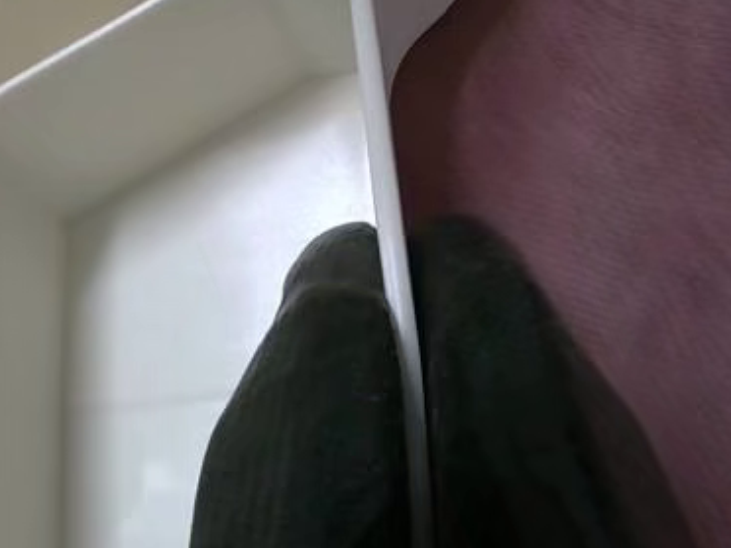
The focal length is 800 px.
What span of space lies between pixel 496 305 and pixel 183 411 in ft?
0.24

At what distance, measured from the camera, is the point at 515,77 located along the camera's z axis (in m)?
0.12

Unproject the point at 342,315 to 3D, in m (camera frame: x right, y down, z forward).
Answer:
(-0.002, 0.003, 0.069)

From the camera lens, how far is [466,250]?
81mm

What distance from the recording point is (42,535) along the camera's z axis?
128 mm

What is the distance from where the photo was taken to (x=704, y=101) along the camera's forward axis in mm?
116

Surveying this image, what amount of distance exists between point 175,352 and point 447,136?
2.20 inches

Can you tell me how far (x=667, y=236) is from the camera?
0.11m

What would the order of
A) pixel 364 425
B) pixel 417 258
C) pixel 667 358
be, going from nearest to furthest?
pixel 364 425 → pixel 417 258 → pixel 667 358

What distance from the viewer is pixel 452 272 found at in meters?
0.08

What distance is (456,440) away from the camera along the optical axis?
6.2 cm

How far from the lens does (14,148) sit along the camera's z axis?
0.12 metres

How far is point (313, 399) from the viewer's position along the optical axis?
63 mm

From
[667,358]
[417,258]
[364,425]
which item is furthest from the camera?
[667,358]

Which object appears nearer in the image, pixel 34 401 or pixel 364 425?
pixel 364 425

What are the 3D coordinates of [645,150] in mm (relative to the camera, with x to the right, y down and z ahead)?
(41, -18, 116)

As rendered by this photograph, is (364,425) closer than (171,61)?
Yes

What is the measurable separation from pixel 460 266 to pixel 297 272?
0.73 inches

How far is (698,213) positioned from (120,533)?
0.325 feet

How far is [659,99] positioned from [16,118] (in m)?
0.10

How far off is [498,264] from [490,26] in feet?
0.20

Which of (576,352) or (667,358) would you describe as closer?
(576,352)

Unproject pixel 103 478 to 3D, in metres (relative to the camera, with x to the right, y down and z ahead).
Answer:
(-0.043, 0.033, 0.132)
